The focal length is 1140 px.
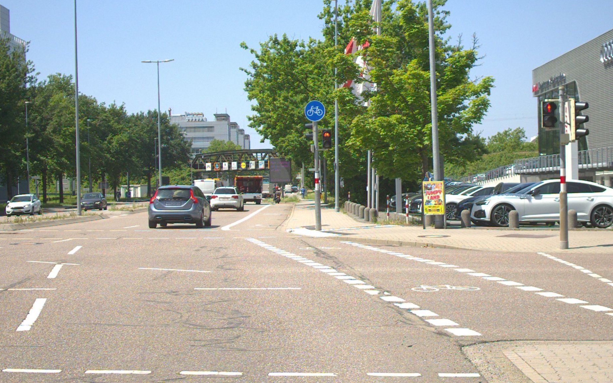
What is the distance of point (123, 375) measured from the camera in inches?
338

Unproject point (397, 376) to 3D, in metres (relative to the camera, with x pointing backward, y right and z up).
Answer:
(-8.49, 0.68, -1.37)

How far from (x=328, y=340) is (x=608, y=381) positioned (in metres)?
2.94

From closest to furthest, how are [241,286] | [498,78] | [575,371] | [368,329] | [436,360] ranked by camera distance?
[575,371], [436,360], [368,329], [241,286], [498,78]

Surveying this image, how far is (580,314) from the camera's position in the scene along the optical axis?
40.2 ft

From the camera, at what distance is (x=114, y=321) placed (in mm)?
11764

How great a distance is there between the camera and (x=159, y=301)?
1361 centimetres

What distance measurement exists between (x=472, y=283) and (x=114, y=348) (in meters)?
6.90

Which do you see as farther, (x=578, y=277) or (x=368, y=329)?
(x=578, y=277)

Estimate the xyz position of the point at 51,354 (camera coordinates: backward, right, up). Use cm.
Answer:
(-955, -214, -136)

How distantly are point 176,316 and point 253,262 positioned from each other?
7772mm

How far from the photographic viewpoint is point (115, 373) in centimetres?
872

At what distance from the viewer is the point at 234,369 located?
351 inches

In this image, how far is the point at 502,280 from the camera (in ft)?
52.4

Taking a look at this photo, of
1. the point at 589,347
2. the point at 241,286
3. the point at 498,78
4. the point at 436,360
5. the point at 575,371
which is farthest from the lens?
the point at 498,78

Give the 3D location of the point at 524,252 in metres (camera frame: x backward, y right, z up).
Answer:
(-22.71, 4.34, -1.21)

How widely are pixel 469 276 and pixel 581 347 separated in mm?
6711

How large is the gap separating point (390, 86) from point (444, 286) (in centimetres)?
2137

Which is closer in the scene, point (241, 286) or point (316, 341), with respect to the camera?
point (316, 341)

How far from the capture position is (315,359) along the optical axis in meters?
9.28

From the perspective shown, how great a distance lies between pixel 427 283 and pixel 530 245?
9.04 metres

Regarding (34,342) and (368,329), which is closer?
(34,342)

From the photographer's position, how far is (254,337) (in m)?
10.6
